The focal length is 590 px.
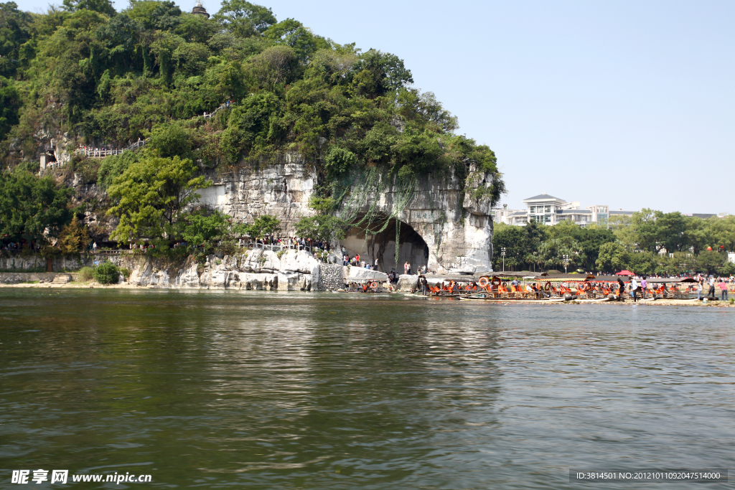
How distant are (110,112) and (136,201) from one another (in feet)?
50.2

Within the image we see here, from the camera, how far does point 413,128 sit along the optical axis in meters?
50.0

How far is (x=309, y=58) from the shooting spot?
2287 inches

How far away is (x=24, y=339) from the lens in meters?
13.4

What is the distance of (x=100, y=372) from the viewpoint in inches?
377

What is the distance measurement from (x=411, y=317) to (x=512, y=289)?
14883 millimetres

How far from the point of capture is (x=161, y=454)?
5.70 m

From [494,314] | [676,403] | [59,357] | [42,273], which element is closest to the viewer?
[676,403]

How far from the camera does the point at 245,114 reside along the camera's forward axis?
49125mm

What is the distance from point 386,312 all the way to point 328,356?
11.3 m

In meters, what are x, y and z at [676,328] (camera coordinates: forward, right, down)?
(18.03, 9.47, 2.57)

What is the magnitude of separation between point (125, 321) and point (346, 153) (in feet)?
105

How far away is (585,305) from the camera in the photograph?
97.3ft

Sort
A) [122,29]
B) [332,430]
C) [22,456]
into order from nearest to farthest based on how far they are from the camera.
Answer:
1. [22,456]
2. [332,430]
3. [122,29]

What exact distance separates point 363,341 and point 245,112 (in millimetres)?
39723

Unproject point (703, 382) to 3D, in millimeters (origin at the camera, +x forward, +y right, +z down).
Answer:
(9625, 5499, 2242)

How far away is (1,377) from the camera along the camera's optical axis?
914 cm

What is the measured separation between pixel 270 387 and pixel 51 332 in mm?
8903

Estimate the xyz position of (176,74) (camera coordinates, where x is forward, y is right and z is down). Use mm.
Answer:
(58125, -18889, -16869)

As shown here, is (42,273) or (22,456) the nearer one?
(22,456)

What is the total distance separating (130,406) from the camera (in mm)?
7441

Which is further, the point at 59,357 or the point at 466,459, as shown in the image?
the point at 59,357

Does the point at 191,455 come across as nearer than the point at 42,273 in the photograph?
Yes
